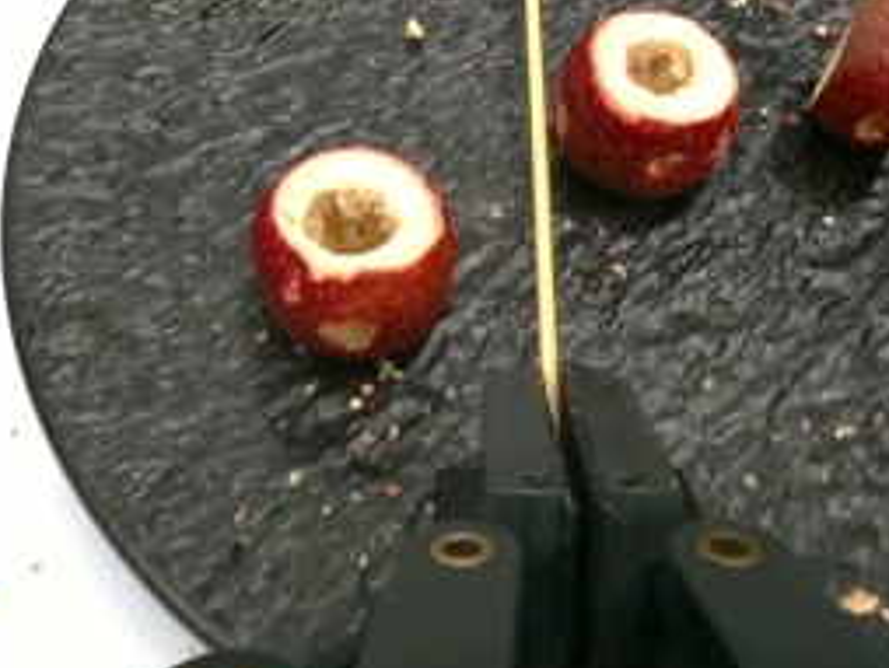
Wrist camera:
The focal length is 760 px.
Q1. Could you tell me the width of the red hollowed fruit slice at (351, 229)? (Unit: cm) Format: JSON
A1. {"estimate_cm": 2.9}

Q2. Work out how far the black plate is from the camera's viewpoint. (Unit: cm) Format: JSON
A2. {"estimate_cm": 12.7}

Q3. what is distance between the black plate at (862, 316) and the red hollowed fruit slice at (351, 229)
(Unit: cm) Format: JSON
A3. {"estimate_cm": 8.6}

